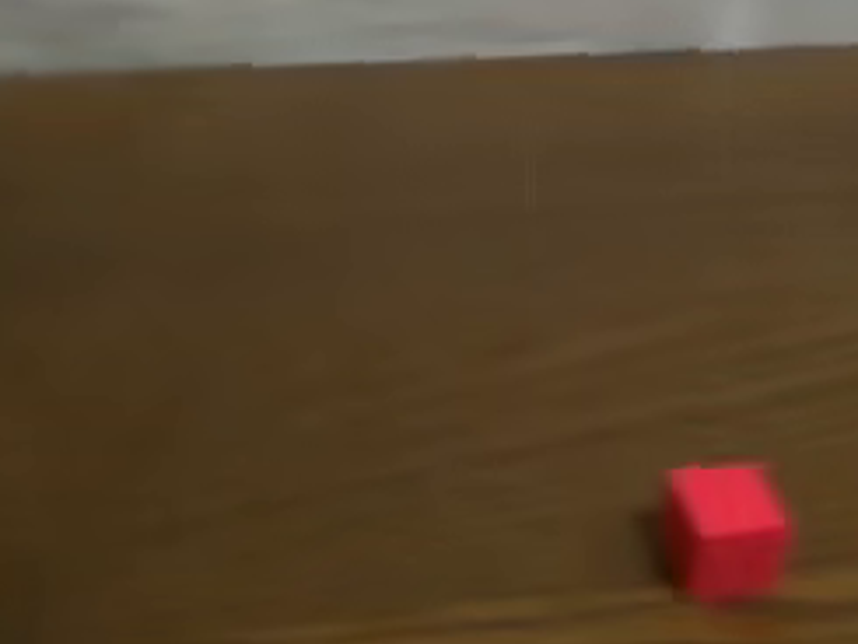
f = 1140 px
range to the pink cube	30.9 cm
estimated width of the pink cube	3.6 cm
